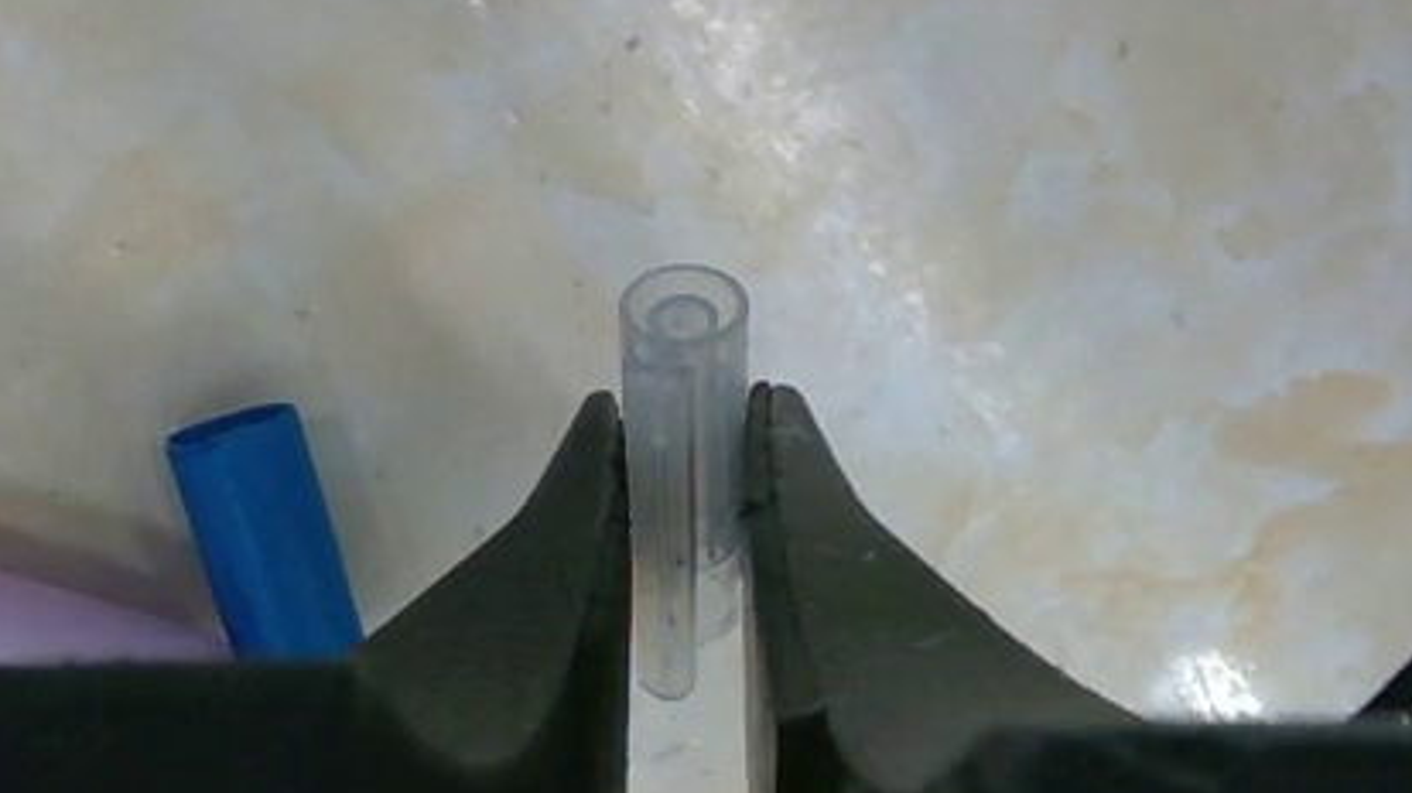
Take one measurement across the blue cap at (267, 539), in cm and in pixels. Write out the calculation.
Physical span ≈ 1.4 cm
Opposite edges: (202, 560), (330, 520)
Span in the image = √((330 − 202)² + (560 − 520)²) = 134 px
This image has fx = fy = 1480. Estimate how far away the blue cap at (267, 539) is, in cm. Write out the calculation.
Distance = focal length × physical span ÷ span in the image = 1480 × 1.4 ÷ 134 = 15.5 cm
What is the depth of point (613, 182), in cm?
18.9
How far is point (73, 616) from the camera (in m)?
0.161
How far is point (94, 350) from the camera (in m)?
0.173
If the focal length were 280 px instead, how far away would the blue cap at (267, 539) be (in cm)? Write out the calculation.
Distance = focal length × physical span ÷ span in the image = 280 × 1.4 ÷ 134 = 2.9 cm
